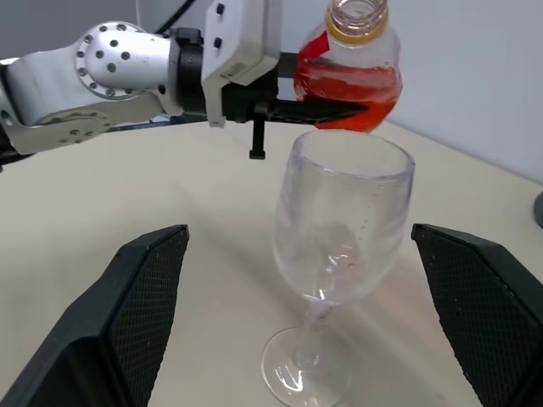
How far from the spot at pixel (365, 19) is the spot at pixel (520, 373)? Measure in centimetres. About 19.4 centimetres.
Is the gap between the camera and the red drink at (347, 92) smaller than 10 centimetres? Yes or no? no
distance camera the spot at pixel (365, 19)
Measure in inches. It's 7.7 inches away.
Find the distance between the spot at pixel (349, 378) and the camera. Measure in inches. I'd estimate 9.8 inches.
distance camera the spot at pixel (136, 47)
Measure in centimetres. The depth is 23.1 centimetres.
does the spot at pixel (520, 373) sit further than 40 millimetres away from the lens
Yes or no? yes
